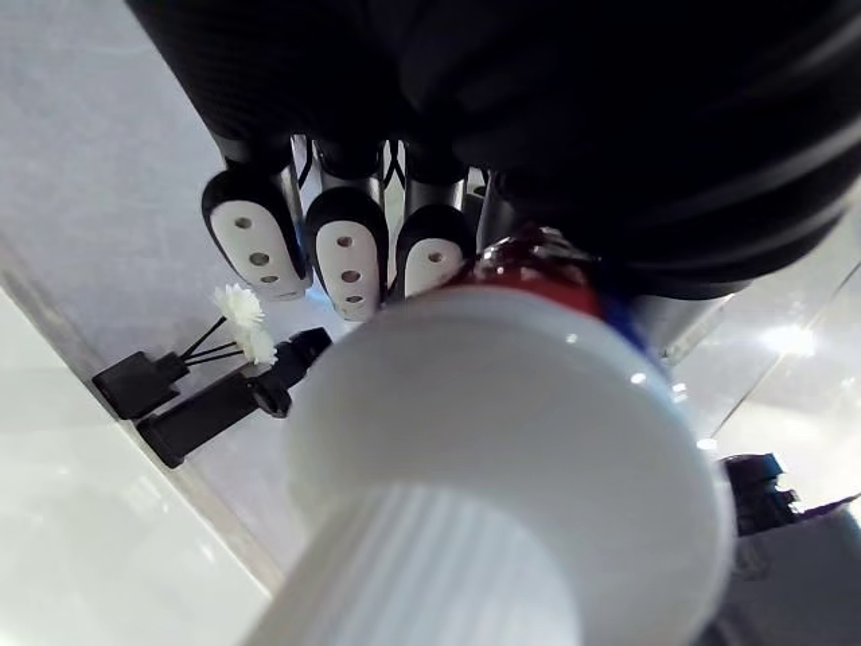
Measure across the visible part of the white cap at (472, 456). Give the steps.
Real span ≈ 5.9 cm
Edge pixels: (289, 456), (706, 456)
Apparent span = 706 - 289 = 417 px
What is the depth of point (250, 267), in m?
0.11
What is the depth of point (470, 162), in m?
0.06
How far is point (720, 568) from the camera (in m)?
0.06
